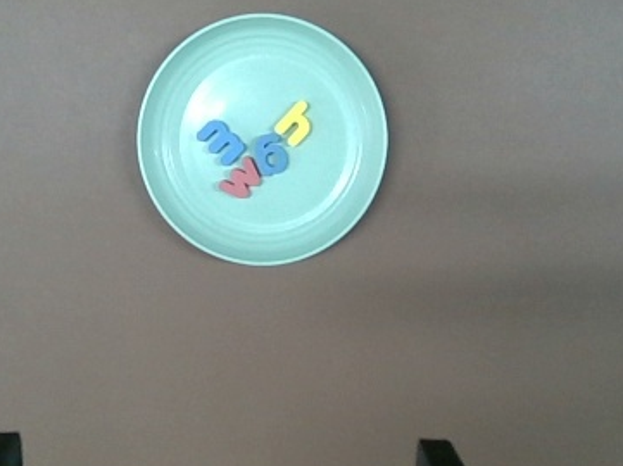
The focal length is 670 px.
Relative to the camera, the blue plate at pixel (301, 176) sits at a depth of 56 cm.
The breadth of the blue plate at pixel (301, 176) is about 20 cm.
